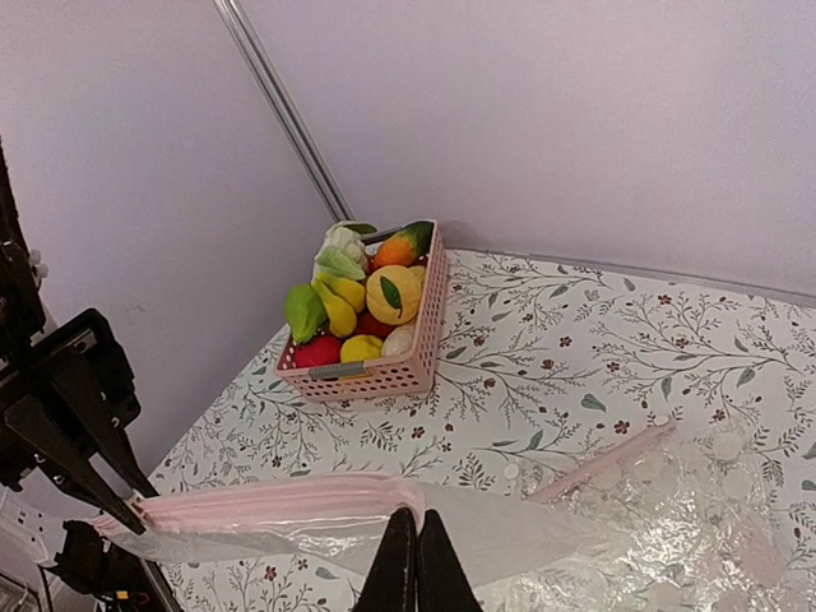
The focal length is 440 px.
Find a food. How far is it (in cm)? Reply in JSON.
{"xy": [304, 311], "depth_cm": 57.2}
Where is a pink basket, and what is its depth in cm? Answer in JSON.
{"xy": [406, 372], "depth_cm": 52.2}
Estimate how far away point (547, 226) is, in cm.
62.8
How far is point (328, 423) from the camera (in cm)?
57.2
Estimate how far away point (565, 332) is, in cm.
53.1
